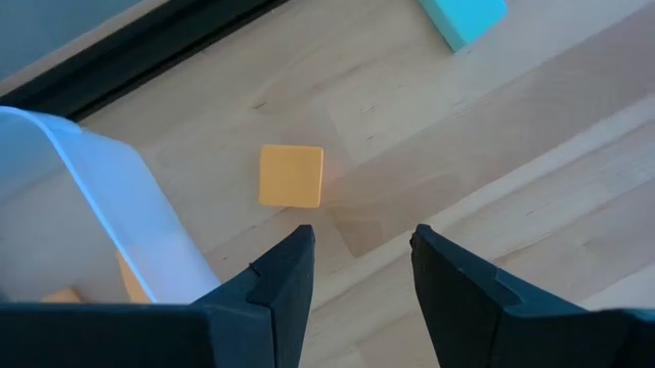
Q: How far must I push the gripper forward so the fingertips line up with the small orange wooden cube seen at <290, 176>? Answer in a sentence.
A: The fingertips would draw even with the small orange wooden cube seen at <290, 176> after a forward move of 5.6 centimetres.
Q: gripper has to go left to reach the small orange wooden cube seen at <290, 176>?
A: yep
